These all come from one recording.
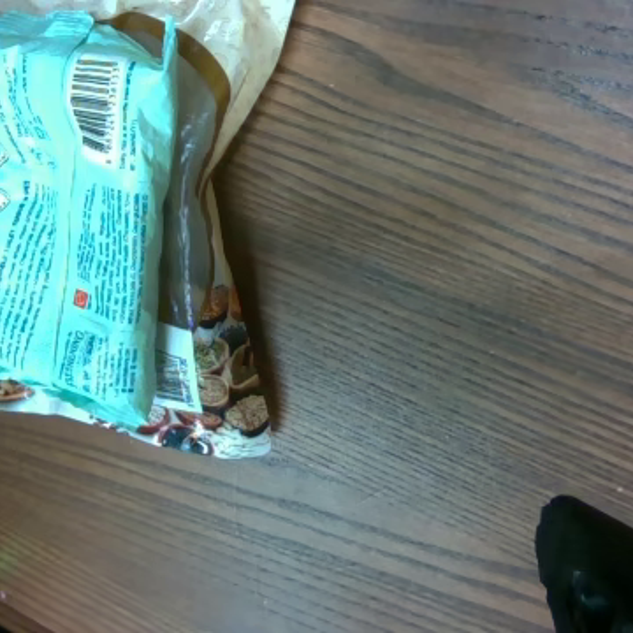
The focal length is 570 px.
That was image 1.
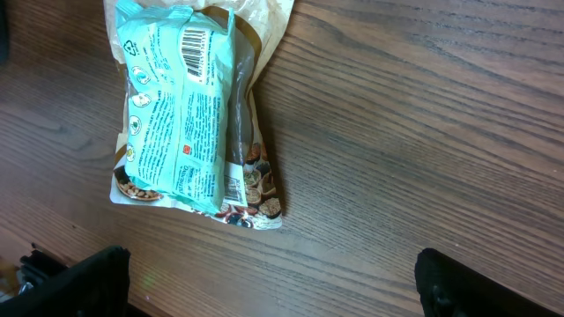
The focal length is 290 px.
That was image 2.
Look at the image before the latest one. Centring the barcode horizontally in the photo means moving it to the right.
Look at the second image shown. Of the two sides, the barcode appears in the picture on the left.
